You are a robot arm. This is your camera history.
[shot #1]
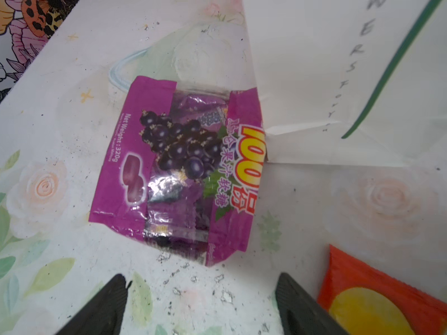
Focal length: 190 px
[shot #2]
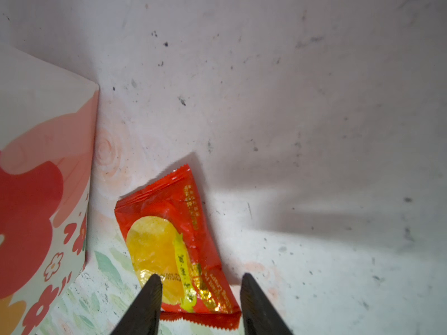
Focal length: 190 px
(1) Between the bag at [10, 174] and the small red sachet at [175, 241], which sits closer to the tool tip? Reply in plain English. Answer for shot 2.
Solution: Should be the small red sachet.
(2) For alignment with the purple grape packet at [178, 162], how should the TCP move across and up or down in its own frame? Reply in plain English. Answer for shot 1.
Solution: I'd say 1.5 cm left and 3.2 cm up.
